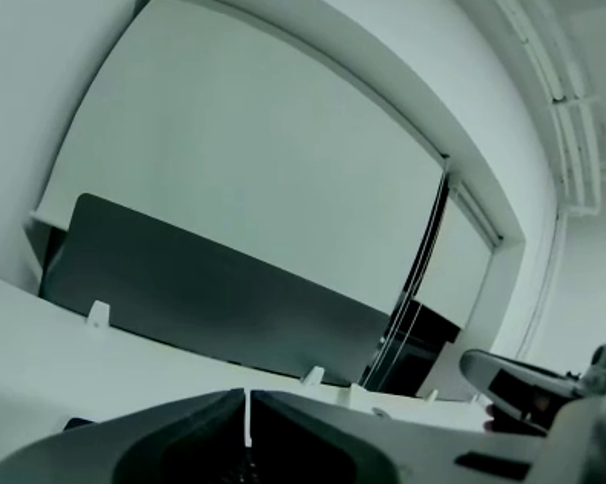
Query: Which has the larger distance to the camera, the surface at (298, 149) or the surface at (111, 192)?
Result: The surface at (298, 149)
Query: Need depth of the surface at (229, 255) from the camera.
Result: 42.6 cm
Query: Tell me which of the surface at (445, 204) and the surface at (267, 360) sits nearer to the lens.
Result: The surface at (267, 360)
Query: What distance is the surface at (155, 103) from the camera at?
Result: 49.1 cm
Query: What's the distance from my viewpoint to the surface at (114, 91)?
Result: 43.6 cm
